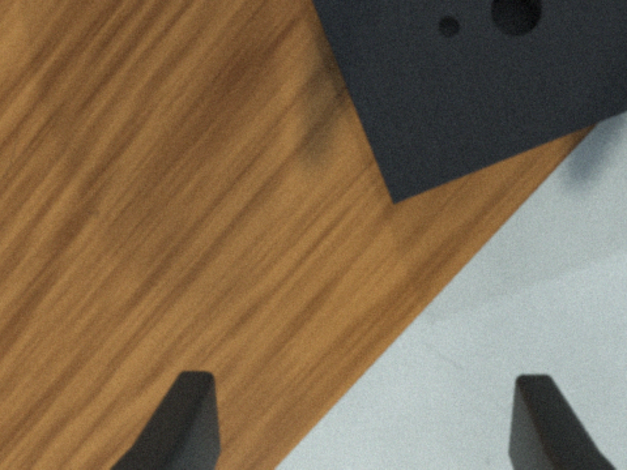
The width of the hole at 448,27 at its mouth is 0.6cm.
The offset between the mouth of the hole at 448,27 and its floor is 0.4cm.
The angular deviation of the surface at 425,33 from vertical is 90°.
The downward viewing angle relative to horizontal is 81°.
